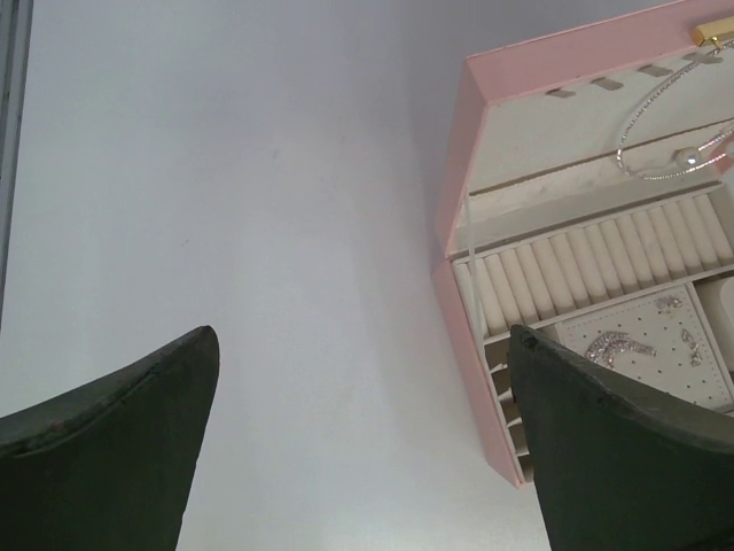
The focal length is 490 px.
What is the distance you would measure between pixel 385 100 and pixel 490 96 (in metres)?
0.276

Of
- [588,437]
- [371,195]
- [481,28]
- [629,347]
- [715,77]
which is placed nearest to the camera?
[588,437]

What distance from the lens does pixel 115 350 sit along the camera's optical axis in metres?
0.426

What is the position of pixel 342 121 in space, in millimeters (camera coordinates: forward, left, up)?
(465, 23, 145)

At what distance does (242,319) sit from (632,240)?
12.85 inches

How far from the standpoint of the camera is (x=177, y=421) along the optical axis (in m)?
0.116

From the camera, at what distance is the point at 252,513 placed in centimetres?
40.7

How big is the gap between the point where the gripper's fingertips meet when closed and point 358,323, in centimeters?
28.6

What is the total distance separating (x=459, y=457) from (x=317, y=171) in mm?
283

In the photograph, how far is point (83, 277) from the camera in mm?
436

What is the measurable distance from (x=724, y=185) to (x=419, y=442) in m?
0.316

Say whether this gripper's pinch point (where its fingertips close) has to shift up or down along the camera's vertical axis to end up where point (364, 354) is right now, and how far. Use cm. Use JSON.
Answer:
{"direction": "down", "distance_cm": 5.0}

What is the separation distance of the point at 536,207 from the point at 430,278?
109mm

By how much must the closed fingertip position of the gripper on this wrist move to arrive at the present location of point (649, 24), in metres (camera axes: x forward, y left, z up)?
(0.069, -0.128, 0.130)

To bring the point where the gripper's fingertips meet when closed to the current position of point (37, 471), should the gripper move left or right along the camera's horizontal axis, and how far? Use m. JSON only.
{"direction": "left", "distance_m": 0.044}

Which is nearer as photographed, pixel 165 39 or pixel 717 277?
pixel 717 277

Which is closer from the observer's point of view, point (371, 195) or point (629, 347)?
point (629, 347)

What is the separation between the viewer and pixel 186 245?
1.451ft

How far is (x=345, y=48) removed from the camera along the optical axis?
1.565ft

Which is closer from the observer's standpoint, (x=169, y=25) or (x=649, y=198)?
(x=649, y=198)

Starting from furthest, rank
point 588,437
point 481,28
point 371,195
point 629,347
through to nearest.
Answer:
1. point 481,28
2. point 371,195
3. point 629,347
4. point 588,437

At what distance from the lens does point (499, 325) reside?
1.204ft

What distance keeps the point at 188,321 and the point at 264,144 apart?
0.578 ft

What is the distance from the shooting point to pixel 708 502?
0.062 meters

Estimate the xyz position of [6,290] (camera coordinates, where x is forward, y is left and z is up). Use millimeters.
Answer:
(433, 320, -14)

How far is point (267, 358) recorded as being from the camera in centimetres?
42.8

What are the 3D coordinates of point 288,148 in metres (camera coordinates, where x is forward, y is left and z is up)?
(0.459, 0.073, 0.118)
